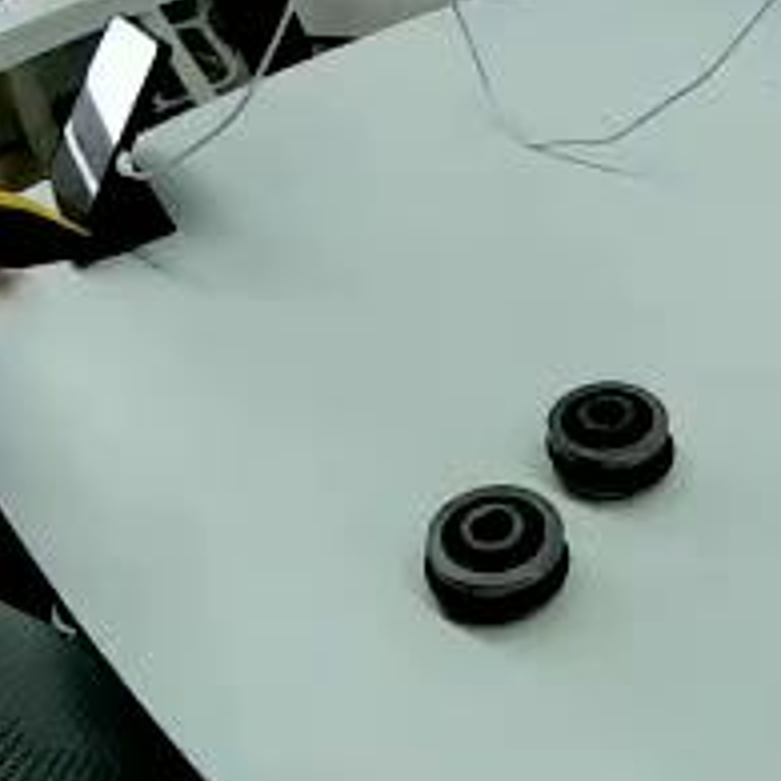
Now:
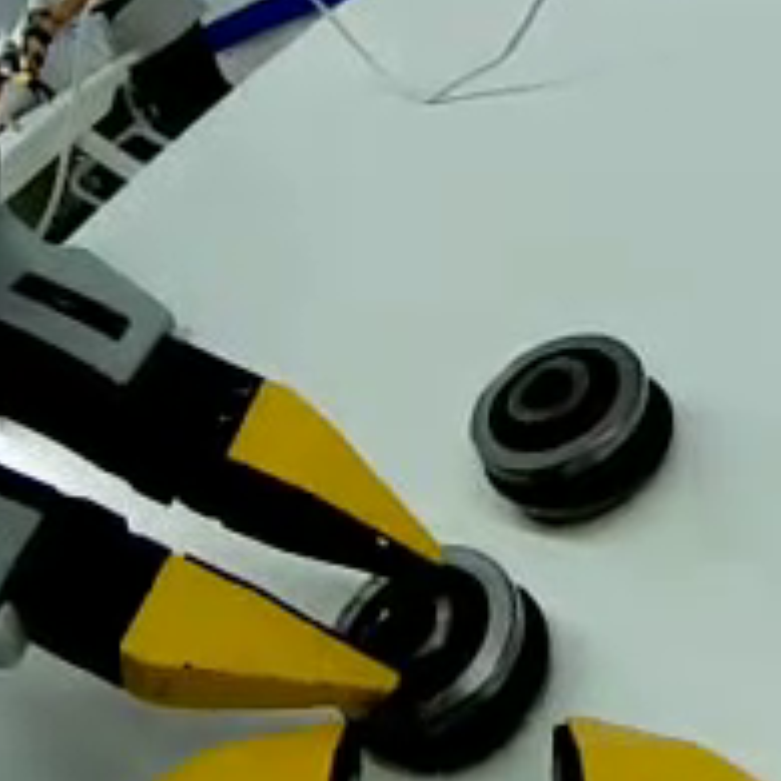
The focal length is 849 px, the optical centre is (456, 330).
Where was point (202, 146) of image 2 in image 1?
[304, 103]
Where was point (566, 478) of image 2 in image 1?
[601, 470]
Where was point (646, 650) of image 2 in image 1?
[628, 588]
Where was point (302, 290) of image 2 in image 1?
[404, 268]
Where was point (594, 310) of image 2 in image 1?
[636, 369]
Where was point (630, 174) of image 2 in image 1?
[682, 279]
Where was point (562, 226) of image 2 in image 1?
[624, 299]
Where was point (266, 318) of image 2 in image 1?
[370, 280]
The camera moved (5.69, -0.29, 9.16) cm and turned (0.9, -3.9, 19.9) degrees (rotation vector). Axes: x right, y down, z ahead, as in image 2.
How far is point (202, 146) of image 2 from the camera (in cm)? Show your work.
In image 1: (304, 103)
Lens distortion: too large to triangulate
Depth by eye ≈ 64.2 cm
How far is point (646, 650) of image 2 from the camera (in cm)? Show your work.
In image 1: (628, 588)
Lens distortion: too large to triangulate
Depth by eye ≈ 14.7 cm
